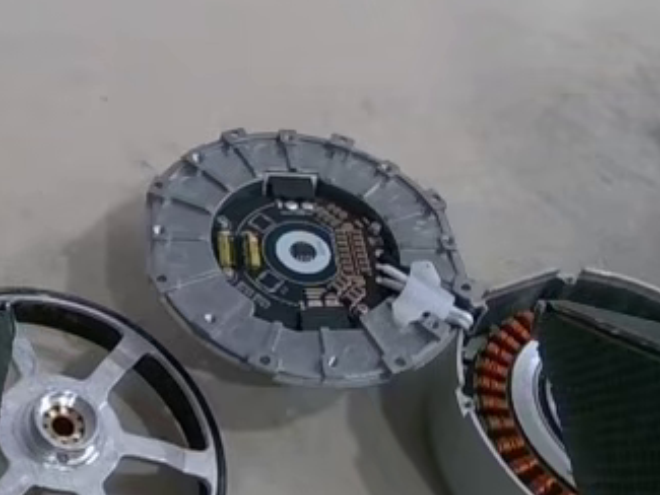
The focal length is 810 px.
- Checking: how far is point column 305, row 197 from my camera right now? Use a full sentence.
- Point column 305, row 197 has a depth from the camera of 22.9 cm.
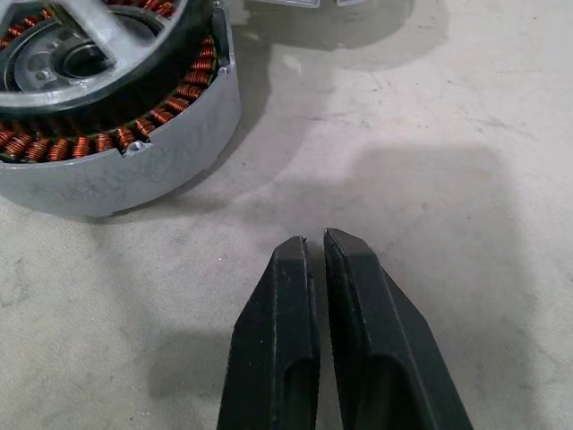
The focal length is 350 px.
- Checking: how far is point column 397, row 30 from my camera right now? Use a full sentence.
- Point column 397, row 30 has a depth from the camera of 14.8 cm.
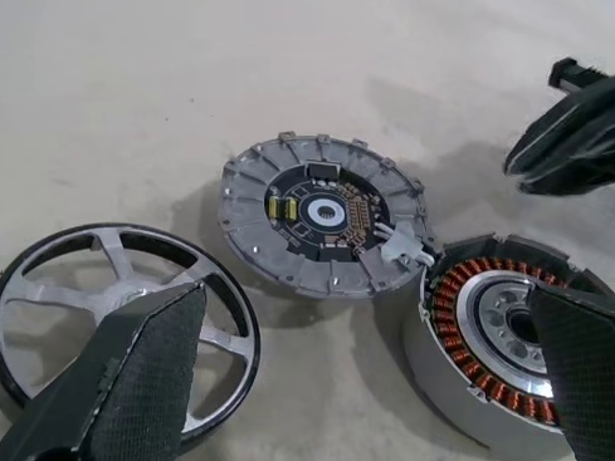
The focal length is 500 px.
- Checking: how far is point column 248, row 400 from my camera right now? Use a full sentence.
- Point column 248, row 400 has a depth from the camera of 16.6 cm.
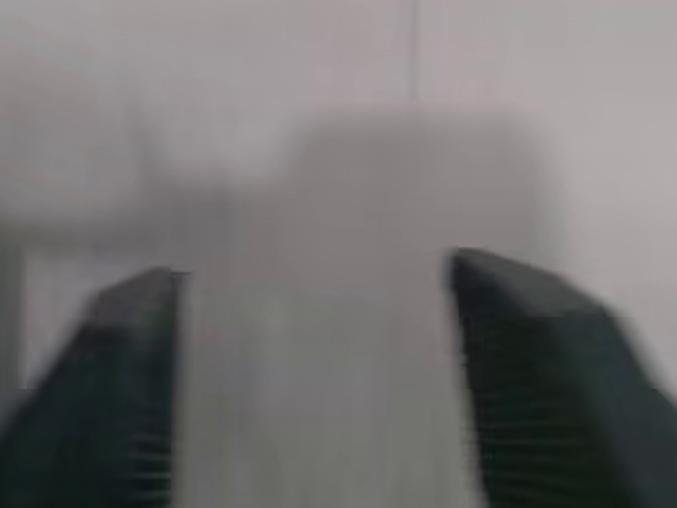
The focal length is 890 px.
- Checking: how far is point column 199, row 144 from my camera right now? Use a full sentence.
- Point column 199, row 144 has a depth from the camera of 16.5 cm.
